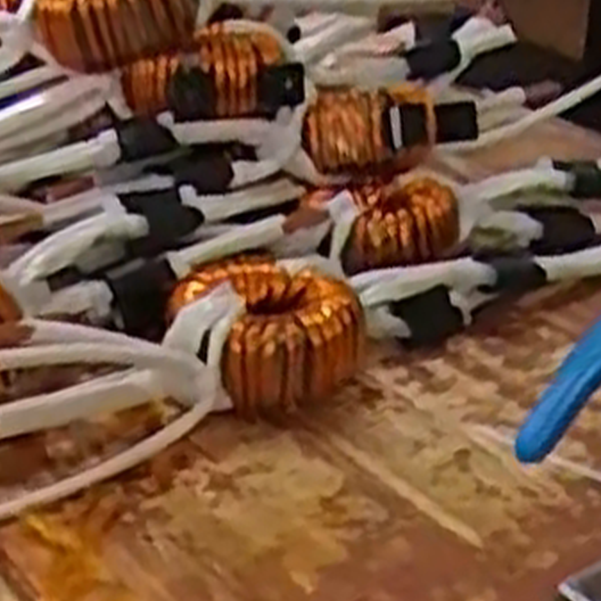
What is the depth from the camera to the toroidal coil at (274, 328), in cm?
56.5
